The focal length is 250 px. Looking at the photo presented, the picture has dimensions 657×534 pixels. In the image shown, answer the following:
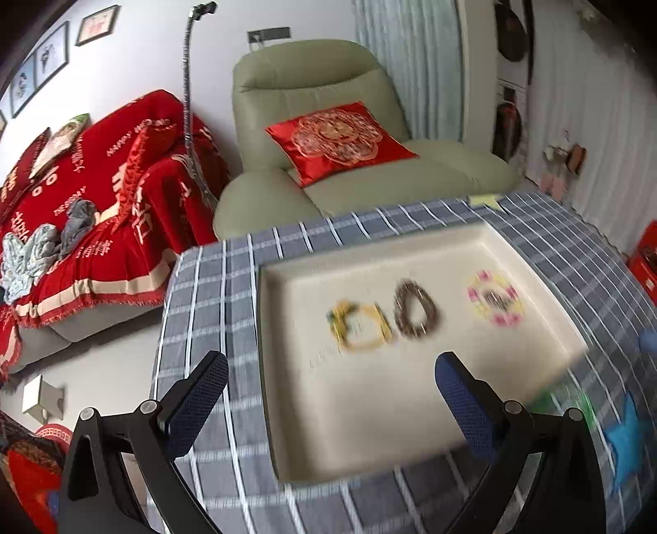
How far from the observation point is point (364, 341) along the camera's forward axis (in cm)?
21.5

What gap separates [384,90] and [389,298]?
1193 millimetres

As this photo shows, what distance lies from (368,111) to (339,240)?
2.754 feet

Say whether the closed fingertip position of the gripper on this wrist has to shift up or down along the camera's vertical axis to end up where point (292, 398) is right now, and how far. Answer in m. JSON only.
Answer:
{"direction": "down", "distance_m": 0.058}

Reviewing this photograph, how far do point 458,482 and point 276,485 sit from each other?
13.2cm

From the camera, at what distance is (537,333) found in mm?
192

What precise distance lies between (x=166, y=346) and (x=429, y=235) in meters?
0.318

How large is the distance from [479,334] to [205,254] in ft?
1.168

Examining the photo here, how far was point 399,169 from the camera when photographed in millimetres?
704

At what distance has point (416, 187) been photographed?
619mm

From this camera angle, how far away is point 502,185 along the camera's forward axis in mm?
634

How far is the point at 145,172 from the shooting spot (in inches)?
23.63

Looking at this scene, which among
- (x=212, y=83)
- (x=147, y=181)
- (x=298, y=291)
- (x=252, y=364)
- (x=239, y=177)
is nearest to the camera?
(x=252, y=364)

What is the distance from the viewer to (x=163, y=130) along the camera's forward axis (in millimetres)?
689

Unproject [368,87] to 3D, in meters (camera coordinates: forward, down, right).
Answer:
(0.922, -0.903, 0.174)

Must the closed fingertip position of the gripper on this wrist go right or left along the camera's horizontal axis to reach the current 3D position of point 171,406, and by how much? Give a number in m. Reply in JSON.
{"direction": "left", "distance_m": 0.052}

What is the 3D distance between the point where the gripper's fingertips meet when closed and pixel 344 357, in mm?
83

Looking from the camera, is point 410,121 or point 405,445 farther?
point 410,121

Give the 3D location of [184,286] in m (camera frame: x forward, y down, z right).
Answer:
(0.291, 0.007, -0.191)

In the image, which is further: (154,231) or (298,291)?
(154,231)

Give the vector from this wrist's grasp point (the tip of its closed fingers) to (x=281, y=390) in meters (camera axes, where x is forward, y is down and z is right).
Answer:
(0.057, 0.052, -0.040)

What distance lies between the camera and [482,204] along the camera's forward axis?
0.375m

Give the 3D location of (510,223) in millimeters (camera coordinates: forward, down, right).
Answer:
(332, -94, 292)

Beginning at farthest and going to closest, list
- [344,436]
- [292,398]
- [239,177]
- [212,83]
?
[212,83] → [239,177] → [292,398] → [344,436]

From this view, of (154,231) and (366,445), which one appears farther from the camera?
(154,231)

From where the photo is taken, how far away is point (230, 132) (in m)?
1.192

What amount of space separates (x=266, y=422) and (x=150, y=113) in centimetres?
143.0
